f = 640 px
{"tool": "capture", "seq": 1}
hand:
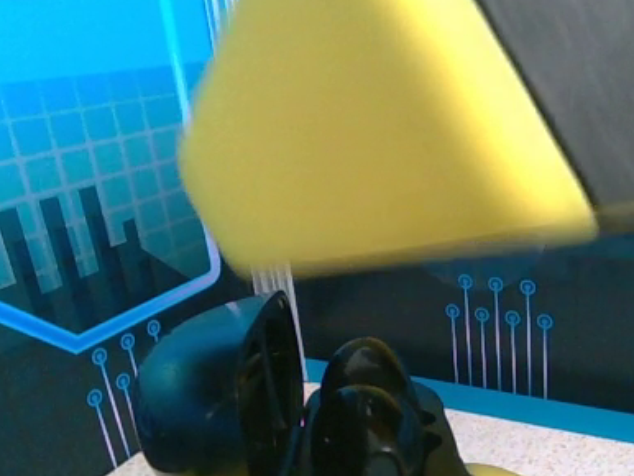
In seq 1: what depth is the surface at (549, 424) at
0.661m.
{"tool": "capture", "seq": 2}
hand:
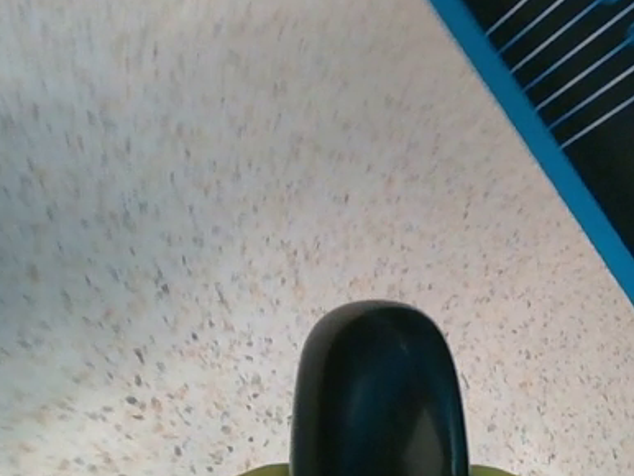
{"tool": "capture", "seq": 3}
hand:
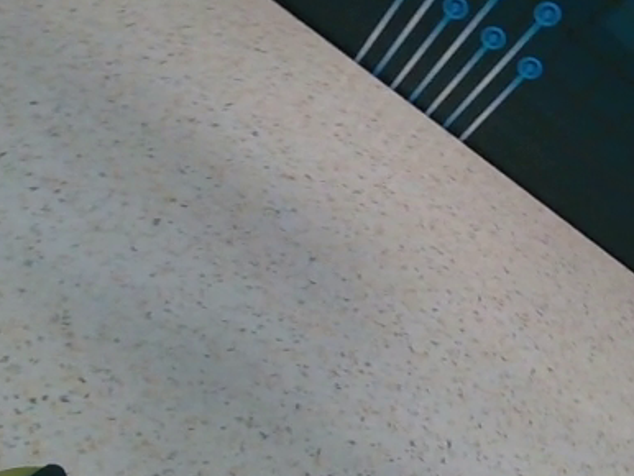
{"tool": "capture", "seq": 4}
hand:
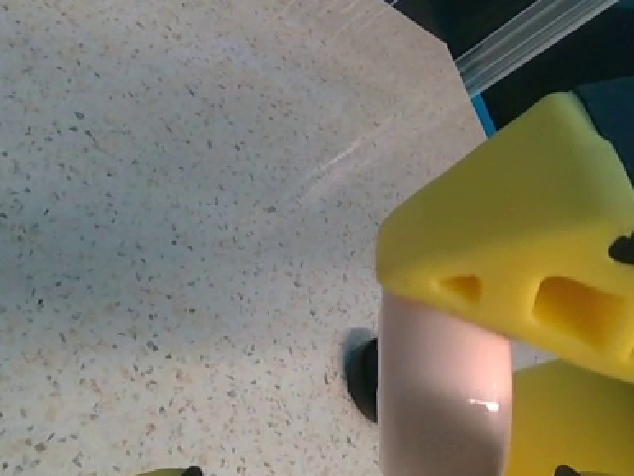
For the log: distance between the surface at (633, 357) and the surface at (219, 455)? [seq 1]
0.677m.
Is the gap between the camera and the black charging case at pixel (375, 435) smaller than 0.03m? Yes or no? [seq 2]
No.
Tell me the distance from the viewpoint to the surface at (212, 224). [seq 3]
0.377m.
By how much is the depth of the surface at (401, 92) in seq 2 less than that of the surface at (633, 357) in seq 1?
0.249m.
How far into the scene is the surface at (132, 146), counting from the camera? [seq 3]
0.381m.
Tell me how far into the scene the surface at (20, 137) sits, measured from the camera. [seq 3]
0.350m.
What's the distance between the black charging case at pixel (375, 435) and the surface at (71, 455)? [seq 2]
0.156m.
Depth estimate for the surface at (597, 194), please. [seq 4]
0.075m.
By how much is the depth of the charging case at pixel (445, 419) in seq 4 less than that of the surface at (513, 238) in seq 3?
0.413m.
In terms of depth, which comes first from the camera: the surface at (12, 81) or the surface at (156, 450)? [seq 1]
The surface at (156, 450).
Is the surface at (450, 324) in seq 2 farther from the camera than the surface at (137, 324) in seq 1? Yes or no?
No.
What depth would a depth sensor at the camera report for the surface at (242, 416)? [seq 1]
0.067m.
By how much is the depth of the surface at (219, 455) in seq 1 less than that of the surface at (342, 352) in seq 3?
0.304m.
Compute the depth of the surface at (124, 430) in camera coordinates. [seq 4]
0.228m.
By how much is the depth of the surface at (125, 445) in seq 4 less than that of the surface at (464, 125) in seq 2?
0.191m.
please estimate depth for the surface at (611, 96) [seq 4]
0.095m.
